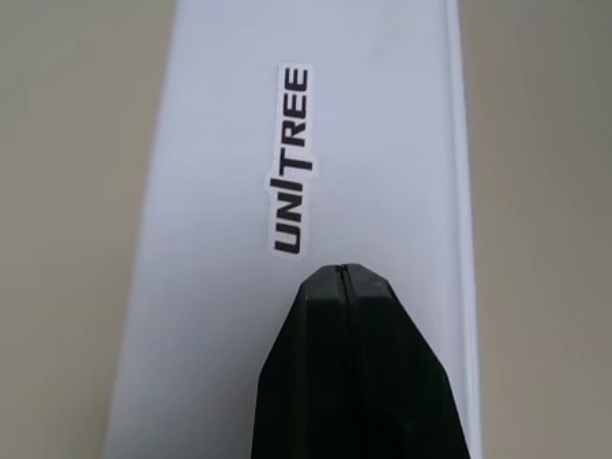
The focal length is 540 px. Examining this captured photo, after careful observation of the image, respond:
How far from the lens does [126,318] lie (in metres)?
0.140

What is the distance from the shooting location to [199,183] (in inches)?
6.08

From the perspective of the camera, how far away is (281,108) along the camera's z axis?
0.543ft

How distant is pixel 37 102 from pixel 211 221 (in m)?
0.077

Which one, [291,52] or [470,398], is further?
[291,52]

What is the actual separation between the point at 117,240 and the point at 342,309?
0.281ft

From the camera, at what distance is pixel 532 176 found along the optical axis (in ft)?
0.525

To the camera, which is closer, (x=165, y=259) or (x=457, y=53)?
(x=165, y=259)

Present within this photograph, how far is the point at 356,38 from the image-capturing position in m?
0.178

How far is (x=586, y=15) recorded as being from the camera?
0.601 ft

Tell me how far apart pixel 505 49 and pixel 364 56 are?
4.7 cm

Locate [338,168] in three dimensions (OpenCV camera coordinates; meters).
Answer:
(0.010, -0.018, 0.158)

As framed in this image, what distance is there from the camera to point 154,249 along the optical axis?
14.7 cm

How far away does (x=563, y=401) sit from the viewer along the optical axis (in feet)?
0.437

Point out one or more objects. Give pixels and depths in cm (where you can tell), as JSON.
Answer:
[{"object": "black UNITREE logo", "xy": [295, 160]}, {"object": "pencil case", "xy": [315, 100], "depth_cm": 16.7}]

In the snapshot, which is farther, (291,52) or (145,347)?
(291,52)

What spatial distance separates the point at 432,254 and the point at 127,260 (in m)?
0.084

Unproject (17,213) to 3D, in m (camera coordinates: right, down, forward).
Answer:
(-0.086, -0.005, 0.160)
